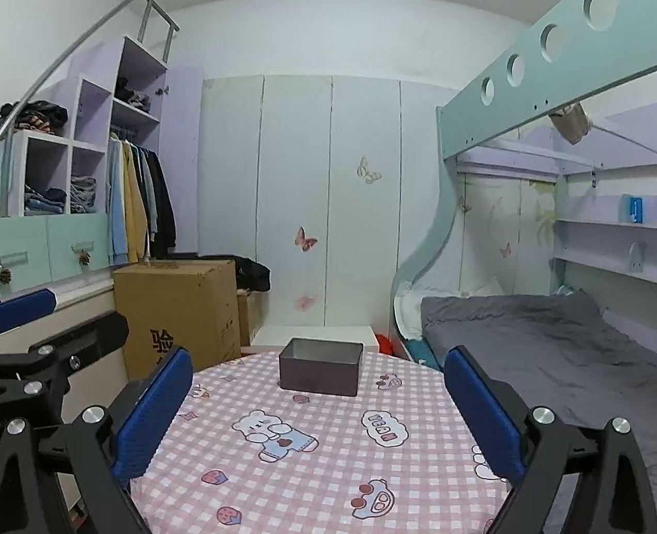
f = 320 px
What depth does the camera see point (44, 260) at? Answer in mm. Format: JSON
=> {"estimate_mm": 770}
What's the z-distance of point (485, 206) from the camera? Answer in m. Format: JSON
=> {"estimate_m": 1.701}
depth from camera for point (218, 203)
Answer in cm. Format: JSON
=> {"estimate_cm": 169.7}
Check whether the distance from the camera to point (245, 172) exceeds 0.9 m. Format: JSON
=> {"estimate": true}
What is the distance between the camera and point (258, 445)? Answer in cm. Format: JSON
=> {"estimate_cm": 38.4}
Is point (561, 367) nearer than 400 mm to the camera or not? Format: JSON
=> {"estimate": false}
